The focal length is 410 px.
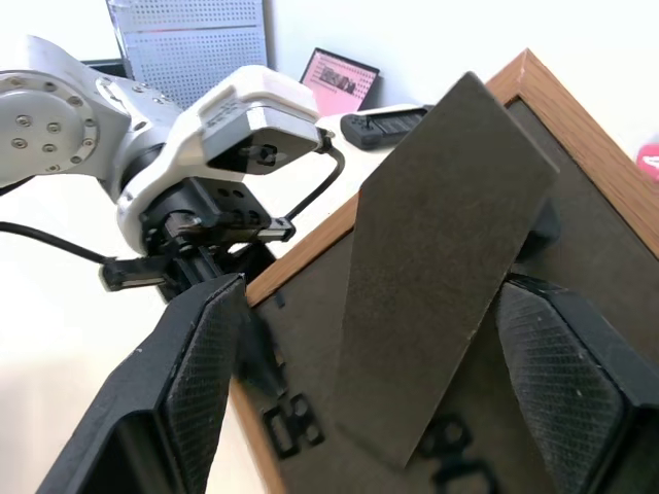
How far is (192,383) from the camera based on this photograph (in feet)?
0.221

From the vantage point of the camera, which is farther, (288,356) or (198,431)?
(288,356)

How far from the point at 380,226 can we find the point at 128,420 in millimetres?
77

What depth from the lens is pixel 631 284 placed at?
10.0 centimetres

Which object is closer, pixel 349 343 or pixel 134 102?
pixel 349 343

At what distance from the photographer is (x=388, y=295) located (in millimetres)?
117

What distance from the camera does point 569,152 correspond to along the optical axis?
108 mm

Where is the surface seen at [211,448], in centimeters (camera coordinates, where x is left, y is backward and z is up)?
(2.1, -7.7, -3.8)

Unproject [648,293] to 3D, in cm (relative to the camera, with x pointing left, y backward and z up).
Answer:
(-8.0, -9.9, -1.2)

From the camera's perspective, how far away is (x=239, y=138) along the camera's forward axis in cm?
16.4

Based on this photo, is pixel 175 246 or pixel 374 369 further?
pixel 175 246

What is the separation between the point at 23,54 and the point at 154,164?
0.258ft

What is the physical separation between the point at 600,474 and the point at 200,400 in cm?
6.5

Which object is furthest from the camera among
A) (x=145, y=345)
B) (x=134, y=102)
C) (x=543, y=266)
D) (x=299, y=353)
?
(x=134, y=102)

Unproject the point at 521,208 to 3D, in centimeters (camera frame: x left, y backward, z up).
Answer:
(-4.6, -9.4, 0.9)

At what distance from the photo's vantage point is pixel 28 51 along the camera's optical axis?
0.183 meters

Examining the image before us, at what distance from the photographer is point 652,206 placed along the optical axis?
0.328 ft

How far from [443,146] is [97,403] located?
0.292ft

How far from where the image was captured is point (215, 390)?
0.255 feet

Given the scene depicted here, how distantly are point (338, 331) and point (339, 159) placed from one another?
5.11 inches

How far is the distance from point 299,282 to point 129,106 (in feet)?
0.460

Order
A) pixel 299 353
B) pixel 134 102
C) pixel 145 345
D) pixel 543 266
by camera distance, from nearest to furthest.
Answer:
pixel 145 345 → pixel 543 266 → pixel 299 353 → pixel 134 102

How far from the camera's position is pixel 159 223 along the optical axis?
179mm
